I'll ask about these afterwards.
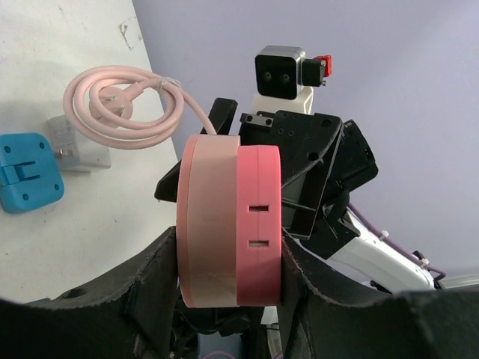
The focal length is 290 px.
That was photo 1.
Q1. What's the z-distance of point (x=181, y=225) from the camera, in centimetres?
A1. The depth is 12.1 cm.

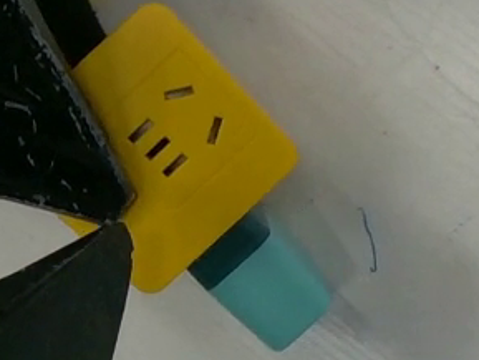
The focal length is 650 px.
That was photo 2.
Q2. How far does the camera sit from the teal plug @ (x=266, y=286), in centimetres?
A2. It's about 19.7 cm away.

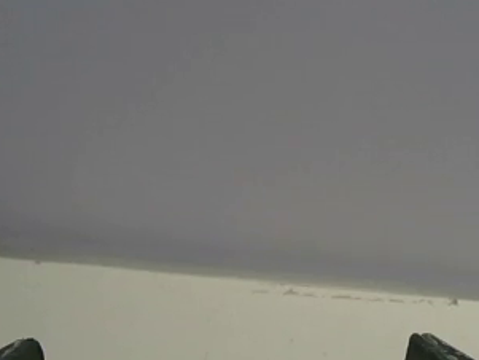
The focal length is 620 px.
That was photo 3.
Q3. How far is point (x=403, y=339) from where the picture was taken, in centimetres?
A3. Approximately 76.9 cm.

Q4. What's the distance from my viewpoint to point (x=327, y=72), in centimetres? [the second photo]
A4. It's roughly 23.8 cm from the lens.

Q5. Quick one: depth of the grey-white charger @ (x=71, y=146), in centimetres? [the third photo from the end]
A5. About 29.0 cm.

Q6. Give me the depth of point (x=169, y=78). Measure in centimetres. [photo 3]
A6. The depth is 70.3 cm.

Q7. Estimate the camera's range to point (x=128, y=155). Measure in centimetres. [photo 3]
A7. It's 75.9 cm away.

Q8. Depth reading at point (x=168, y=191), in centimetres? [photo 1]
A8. About 21.2 cm from the camera.

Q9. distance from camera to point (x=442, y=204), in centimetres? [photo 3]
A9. That's 79.8 cm.

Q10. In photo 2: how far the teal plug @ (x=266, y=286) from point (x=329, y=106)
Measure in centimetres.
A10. I get 7.6 cm.

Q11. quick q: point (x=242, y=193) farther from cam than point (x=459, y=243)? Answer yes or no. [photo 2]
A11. no

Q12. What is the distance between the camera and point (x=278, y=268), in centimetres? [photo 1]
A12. Estimated at 11.0 cm.

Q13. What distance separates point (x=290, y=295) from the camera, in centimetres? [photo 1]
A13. I'd estimate 9.5 cm.

